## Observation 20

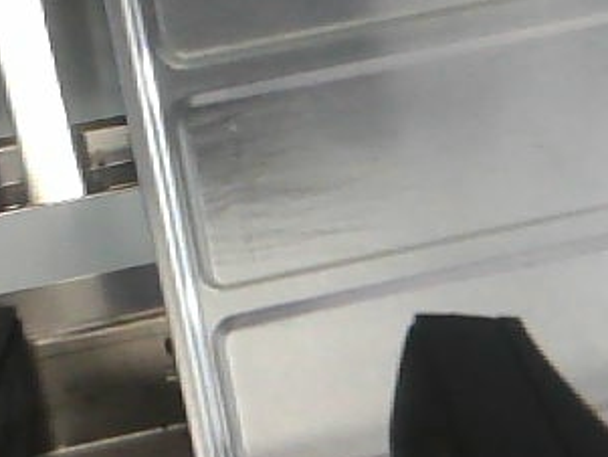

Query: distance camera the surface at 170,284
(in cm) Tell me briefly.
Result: About 19.2 cm.
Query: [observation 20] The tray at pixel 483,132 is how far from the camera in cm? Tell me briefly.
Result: Its depth is about 19.9 cm.
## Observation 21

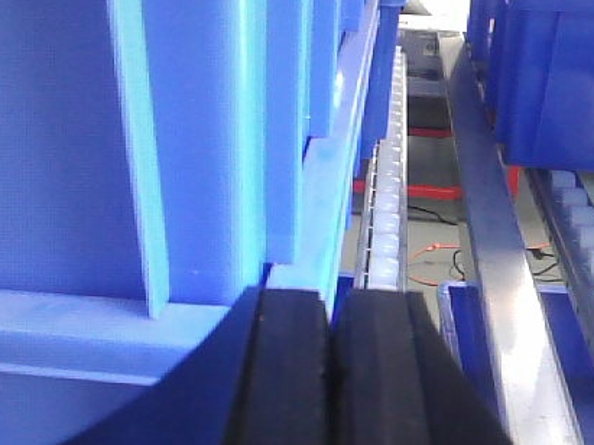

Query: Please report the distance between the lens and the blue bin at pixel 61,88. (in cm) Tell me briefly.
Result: Looks like 17.3 cm.
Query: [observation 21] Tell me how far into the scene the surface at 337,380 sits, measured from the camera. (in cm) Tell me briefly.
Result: Depth: 9.4 cm.
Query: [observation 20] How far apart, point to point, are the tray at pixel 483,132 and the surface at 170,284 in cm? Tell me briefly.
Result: About 6.8 cm.
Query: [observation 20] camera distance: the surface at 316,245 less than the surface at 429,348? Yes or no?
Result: no
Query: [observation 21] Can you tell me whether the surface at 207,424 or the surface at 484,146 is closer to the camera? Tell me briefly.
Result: Pretty sure it's the surface at 207,424.
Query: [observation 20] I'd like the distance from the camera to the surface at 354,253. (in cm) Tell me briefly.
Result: Looks like 20.1 cm.
